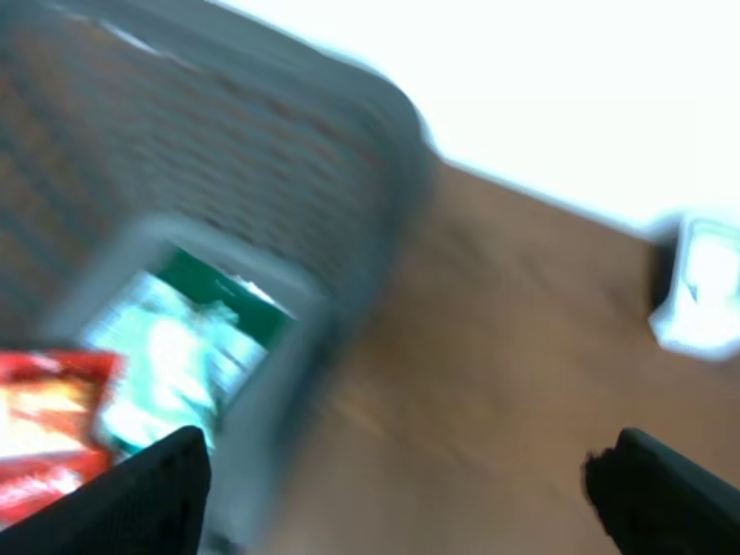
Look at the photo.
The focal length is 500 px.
[INFO] fingertip plane to the pale green packet: 30.4 centimetres
[INFO] the pale green packet lateral displacement: 18.5 centimetres to the left
